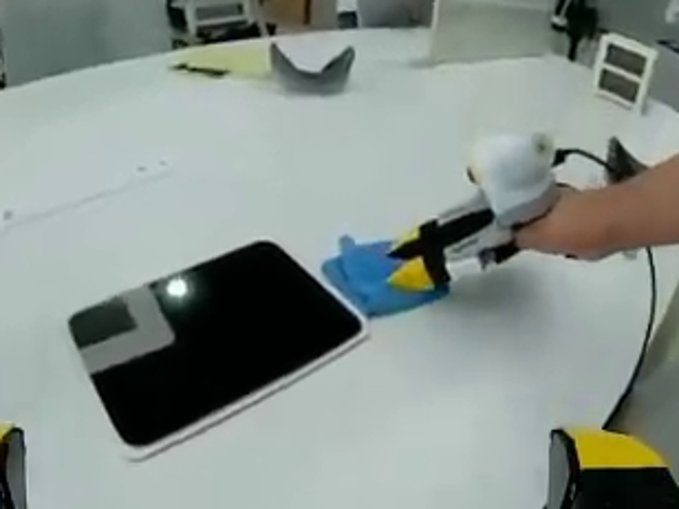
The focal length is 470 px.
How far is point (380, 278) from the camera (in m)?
0.45
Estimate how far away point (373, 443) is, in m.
0.32
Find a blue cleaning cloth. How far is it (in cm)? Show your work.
Pixel: (360, 272)
Edge pixels: (340, 249), (414, 308)
Size in pixels = √((414 - 340)² + (308 - 249)²) = 95 px
Real size ≈ 9.6 cm
Depth = focal length × real size / size in pixels = 470 × 9.6 / 95 = 47.5 cm
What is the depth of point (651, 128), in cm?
97.3
